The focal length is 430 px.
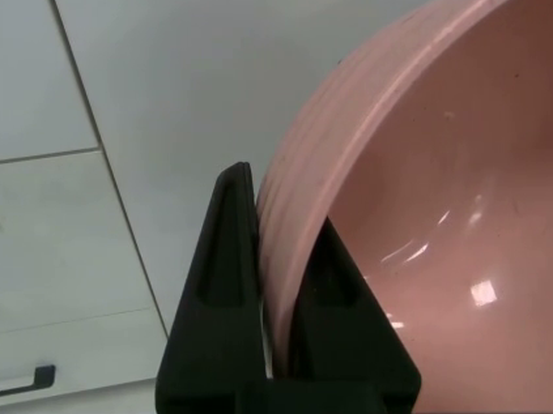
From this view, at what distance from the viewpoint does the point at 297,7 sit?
0.567ft

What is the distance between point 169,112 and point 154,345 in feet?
0.951

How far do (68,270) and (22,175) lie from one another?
0.096m

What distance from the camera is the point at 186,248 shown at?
27.7cm

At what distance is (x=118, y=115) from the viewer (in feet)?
0.598

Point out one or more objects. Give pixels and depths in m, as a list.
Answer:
- pink bowl (468, 213): 0.173 m

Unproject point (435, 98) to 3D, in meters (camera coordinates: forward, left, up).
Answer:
(0.144, -0.051, 0.035)

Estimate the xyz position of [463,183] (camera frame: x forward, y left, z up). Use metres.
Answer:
(0.168, -0.070, 0.009)

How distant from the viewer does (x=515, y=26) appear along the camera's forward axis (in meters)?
0.129

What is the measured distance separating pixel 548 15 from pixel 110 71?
150 millimetres

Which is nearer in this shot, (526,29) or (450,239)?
(526,29)

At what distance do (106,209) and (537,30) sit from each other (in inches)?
7.97

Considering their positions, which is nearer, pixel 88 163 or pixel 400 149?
pixel 400 149

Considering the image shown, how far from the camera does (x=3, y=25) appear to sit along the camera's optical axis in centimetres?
14.2

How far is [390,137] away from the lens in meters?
0.146

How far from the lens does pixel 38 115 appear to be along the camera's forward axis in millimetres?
172

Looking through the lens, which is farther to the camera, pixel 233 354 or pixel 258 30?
pixel 258 30

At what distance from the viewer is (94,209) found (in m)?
0.226
